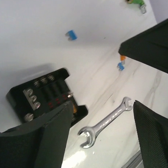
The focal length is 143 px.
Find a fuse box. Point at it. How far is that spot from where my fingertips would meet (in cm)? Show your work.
Where the fingertips would meet: pixel (97, 102), depth ≈ 15.0 cm
Fuse box: pixel (41, 95), depth ≈ 19.7 cm
Ahead = object depth − fingertip depth = 19.7 − 15.0 = 4.7 cm
Right of the fingertips ≈ -7.9 cm
Down from the fingertips ≈ -0.4 cm
Straight-line distance = √(ahead² + right² + down²) = √(4.7² + (-7.9)² + (-0.4)²) = 9.2 cm
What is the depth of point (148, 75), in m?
0.456
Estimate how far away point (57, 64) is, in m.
0.252
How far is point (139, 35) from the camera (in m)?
0.153
